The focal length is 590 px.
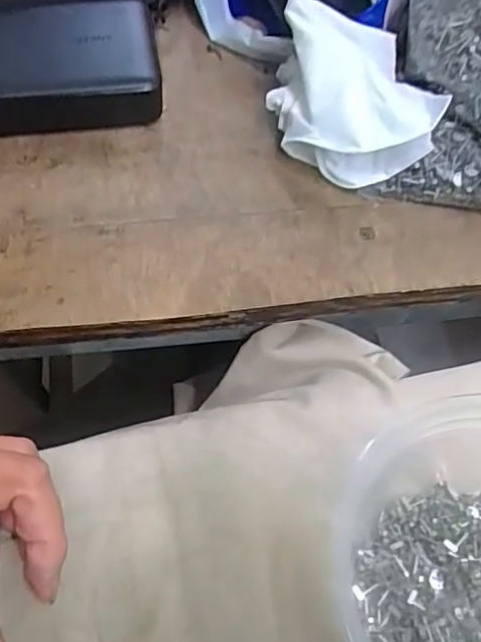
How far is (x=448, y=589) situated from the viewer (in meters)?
0.228

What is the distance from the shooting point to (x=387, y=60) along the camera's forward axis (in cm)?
31.3

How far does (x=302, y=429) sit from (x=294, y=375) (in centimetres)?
4.4

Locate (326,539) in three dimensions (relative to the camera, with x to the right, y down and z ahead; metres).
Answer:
(0.035, 0.090, 0.240)

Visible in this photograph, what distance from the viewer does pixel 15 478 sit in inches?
8.03

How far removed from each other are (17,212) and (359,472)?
199 millimetres

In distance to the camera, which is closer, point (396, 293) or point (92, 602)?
point (92, 602)

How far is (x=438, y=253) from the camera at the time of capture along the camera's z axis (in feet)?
0.958

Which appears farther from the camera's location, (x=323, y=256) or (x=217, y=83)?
(x=217, y=83)

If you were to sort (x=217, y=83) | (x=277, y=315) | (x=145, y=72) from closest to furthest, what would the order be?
(x=277, y=315), (x=145, y=72), (x=217, y=83)

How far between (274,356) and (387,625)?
0.450ft

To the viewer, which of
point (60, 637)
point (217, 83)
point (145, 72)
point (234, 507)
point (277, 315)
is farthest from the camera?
point (217, 83)

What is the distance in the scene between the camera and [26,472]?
0.677 ft

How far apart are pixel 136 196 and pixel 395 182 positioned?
0.411 ft

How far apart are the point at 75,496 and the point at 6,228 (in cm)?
13.0

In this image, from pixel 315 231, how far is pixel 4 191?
0.153 metres

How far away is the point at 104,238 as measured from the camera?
0.921 feet

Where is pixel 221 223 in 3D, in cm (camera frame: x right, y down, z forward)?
(-1.0, -4.5, 28.9)

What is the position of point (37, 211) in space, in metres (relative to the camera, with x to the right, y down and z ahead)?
(-0.098, -0.052, 0.285)

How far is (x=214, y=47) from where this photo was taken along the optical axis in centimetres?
35.7

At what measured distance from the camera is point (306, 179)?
311mm

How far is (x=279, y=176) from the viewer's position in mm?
308

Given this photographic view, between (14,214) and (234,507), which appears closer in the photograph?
(234,507)
